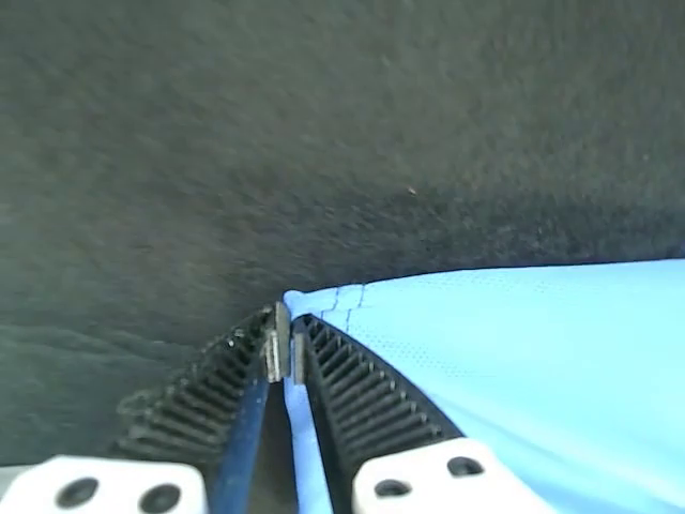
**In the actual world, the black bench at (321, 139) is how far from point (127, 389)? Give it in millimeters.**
Roughly 106 mm.

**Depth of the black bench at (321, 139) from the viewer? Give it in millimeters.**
Roughly 143 mm.

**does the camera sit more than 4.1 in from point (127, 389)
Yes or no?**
Yes.

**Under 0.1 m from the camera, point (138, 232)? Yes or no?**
No.

